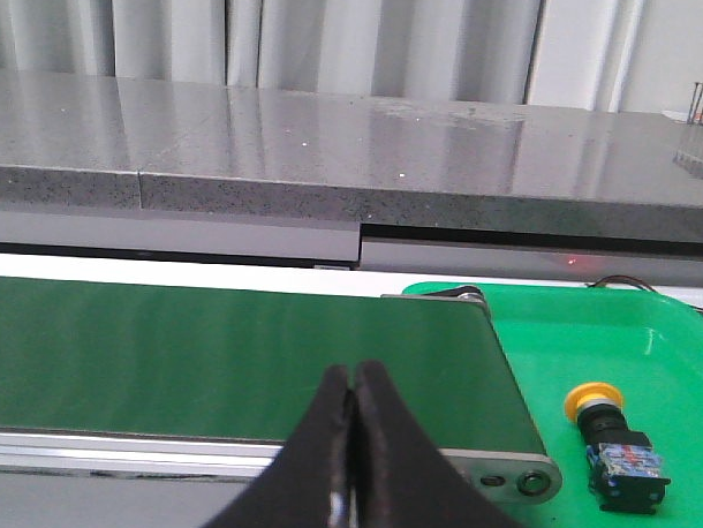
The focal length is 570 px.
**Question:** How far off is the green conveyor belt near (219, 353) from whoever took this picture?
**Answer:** about 33 cm

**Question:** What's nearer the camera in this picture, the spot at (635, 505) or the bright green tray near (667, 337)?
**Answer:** the spot at (635, 505)

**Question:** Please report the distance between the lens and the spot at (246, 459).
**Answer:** about 27 cm

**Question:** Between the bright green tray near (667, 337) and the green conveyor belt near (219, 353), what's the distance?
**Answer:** about 39 cm

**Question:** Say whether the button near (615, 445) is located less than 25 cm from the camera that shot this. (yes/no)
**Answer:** no

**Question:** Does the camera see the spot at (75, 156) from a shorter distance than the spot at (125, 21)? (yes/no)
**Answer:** yes

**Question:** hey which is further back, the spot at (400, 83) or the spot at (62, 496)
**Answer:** the spot at (400, 83)

